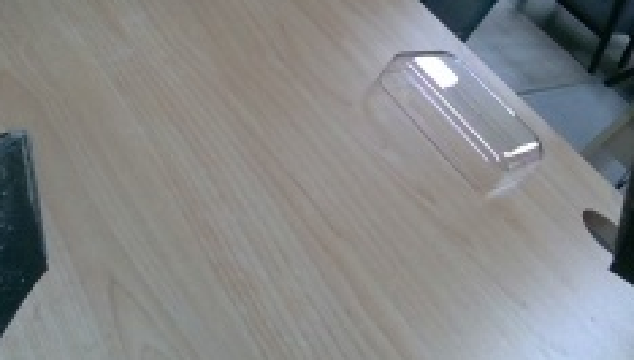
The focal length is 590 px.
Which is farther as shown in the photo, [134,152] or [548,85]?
[548,85]

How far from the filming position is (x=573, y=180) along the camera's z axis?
0.50 metres

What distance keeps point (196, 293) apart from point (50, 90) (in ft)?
0.44

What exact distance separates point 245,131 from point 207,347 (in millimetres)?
142

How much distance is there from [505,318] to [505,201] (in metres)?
0.11

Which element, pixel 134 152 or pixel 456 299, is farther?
pixel 456 299

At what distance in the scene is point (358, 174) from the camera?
36.9cm

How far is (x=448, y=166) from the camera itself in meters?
0.43

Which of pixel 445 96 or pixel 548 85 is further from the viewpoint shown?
pixel 548 85

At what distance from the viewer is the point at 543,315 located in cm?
35.9

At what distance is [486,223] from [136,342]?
0.25m

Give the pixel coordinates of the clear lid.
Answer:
(456, 120)

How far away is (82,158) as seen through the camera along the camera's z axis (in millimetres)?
276

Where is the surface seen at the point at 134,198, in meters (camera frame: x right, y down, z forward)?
(-0.086, 0.009, 0.274)

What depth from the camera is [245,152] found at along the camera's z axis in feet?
1.09

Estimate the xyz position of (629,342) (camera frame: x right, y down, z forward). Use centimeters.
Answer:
(19.5, 10.1, 38.2)

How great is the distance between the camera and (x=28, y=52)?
0.30 m

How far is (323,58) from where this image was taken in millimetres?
449
